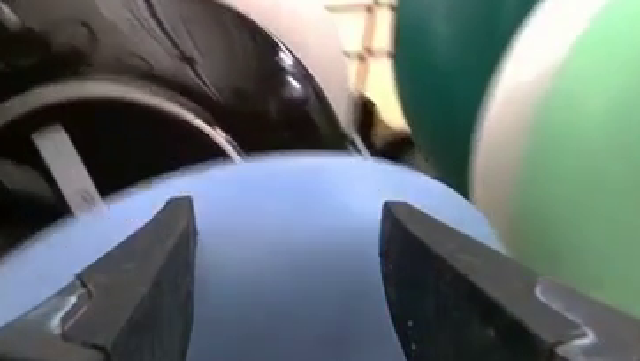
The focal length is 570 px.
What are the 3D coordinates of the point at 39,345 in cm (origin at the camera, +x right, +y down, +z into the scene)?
(-2.9, 1.7, 5.7)

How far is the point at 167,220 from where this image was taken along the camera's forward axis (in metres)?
0.10

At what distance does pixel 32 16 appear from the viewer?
0.546 feet

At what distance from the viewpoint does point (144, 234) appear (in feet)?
0.29

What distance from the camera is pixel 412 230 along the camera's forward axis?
0.09 meters

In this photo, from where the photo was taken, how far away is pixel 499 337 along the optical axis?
7.2 centimetres

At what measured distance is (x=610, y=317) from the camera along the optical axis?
70mm

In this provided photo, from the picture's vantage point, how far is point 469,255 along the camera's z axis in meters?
0.09

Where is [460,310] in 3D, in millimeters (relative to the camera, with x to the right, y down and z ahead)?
(18, 17, 80)

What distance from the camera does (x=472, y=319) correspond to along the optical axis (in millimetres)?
77

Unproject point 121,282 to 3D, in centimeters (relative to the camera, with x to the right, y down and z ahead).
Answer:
(-2.6, 1.3, 7.2)

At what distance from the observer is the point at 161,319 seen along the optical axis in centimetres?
7.7
